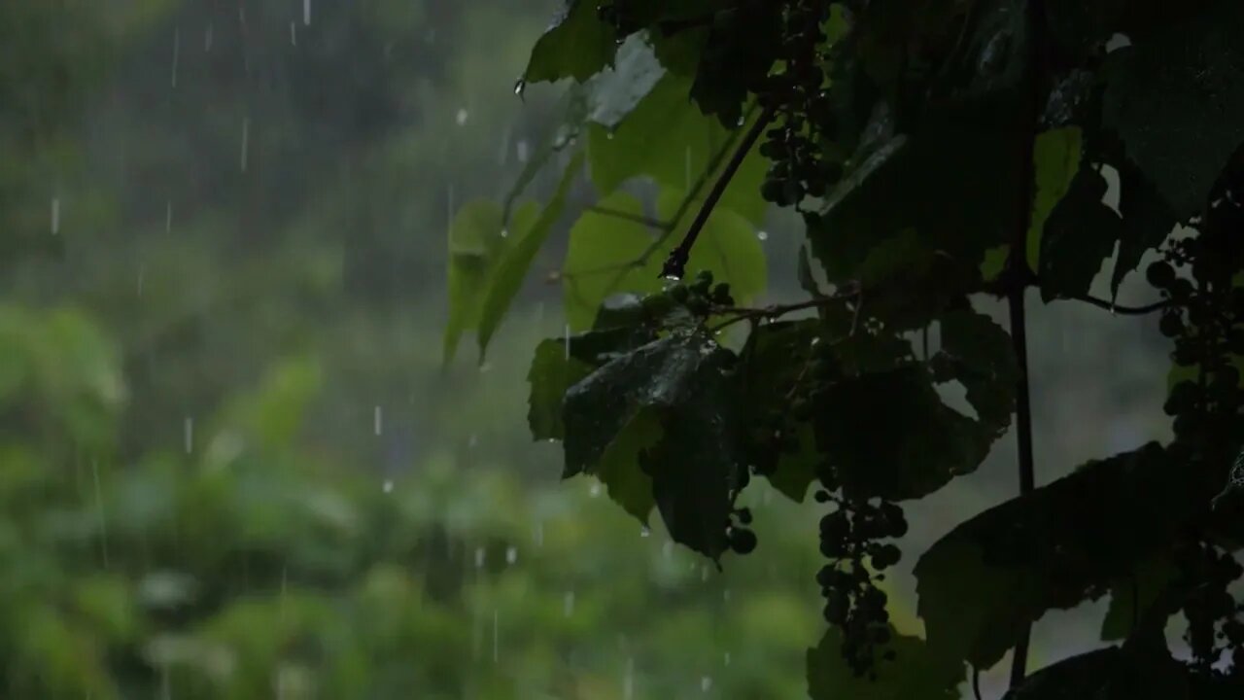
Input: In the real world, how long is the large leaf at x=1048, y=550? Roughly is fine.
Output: 13 cm
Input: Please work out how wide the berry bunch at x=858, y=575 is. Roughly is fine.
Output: 4 cm
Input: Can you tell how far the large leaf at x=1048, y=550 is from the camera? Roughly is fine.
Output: 82 cm
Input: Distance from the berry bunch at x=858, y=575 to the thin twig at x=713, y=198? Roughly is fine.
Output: 17 cm
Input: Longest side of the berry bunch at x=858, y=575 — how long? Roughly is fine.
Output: 7 cm
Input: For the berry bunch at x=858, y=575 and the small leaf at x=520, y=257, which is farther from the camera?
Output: the small leaf
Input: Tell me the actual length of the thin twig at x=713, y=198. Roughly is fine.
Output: 8 cm
